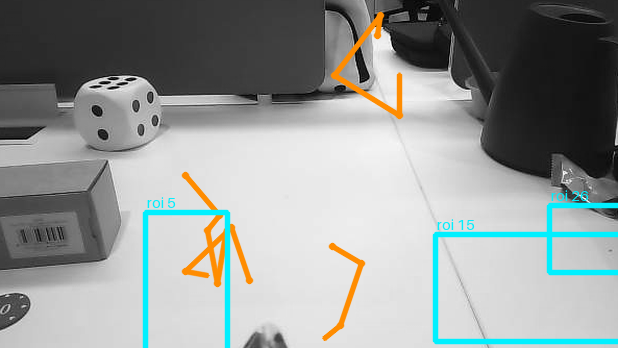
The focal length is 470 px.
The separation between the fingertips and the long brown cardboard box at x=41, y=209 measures 0.355 metres.
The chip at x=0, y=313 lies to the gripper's left.
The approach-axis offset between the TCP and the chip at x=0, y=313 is 0.168 metres.
